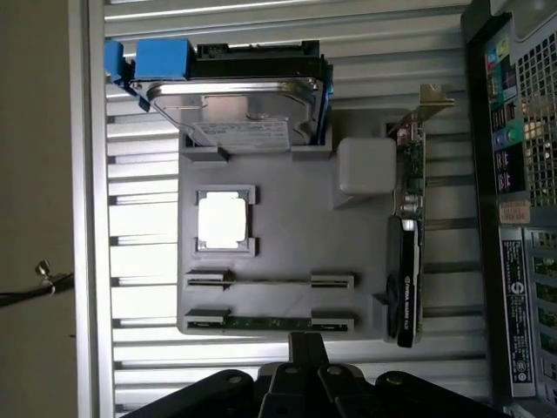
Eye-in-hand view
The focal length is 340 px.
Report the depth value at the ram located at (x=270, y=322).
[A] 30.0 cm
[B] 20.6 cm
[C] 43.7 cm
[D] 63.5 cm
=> A
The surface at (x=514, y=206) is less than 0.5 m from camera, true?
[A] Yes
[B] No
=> A
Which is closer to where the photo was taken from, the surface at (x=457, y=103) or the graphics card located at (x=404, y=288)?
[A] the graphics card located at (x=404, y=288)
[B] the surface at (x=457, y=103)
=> A
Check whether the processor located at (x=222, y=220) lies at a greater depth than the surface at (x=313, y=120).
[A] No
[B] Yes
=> B
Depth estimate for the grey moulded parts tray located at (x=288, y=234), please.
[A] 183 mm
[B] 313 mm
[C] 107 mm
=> B
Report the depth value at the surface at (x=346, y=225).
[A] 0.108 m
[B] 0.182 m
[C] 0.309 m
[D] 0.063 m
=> C
